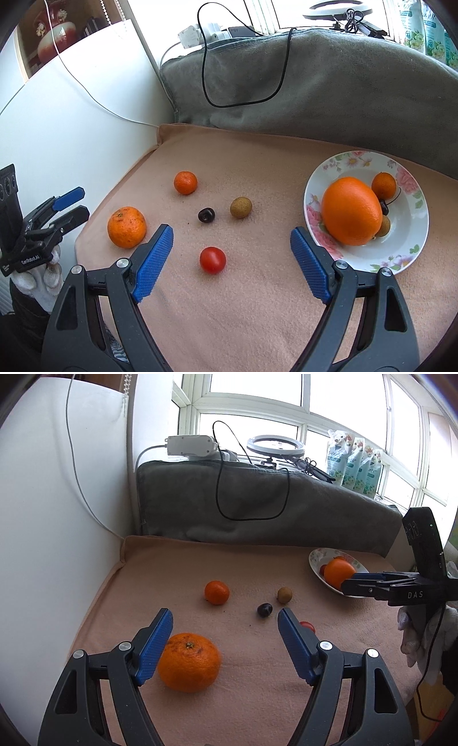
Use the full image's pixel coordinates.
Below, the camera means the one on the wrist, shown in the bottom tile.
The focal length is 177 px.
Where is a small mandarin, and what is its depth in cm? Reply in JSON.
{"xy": [216, 592], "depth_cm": 27.4}
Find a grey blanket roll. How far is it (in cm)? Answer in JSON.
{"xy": [258, 508], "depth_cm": 36.9}
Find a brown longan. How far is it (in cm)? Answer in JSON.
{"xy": [285, 595], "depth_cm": 28.7}
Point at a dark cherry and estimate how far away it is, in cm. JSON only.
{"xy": [264, 609], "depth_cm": 26.5}
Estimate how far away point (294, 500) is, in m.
0.36
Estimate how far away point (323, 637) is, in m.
0.23
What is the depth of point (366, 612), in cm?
27.0
